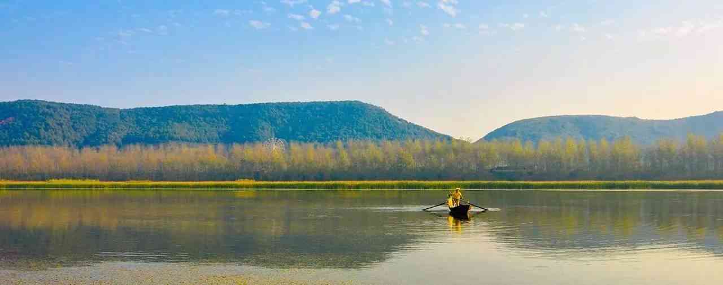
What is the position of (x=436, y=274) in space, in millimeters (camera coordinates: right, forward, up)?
(2106, 19625, -3692)

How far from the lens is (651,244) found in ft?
86.8

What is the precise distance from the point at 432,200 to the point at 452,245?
36393 mm

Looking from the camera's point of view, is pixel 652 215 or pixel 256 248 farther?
pixel 652 215

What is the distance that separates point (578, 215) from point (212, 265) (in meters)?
26.4

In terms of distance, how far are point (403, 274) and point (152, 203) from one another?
4117cm

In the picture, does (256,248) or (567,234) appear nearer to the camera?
(256,248)

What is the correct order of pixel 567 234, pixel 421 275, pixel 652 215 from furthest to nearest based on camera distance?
pixel 652 215, pixel 567 234, pixel 421 275

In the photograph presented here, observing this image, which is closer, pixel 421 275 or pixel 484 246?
pixel 421 275

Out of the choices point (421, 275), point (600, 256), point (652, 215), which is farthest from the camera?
point (652, 215)

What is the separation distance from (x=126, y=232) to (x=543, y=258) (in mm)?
18357

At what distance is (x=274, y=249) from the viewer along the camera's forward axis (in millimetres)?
25359

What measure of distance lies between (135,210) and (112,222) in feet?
33.3

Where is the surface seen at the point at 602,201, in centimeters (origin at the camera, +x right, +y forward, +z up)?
(1955, 5703, -477)

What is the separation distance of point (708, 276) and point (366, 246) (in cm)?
1148

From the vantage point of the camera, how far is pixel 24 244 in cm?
2681

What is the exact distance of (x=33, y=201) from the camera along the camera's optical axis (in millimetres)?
59125

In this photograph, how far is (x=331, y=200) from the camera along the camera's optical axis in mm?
61094

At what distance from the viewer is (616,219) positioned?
3775cm

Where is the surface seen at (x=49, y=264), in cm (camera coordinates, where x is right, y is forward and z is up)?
(-946, 2133, -372)

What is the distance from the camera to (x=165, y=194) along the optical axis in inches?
2977

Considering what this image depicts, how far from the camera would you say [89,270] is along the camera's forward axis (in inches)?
796

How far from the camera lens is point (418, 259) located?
2261 centimetres
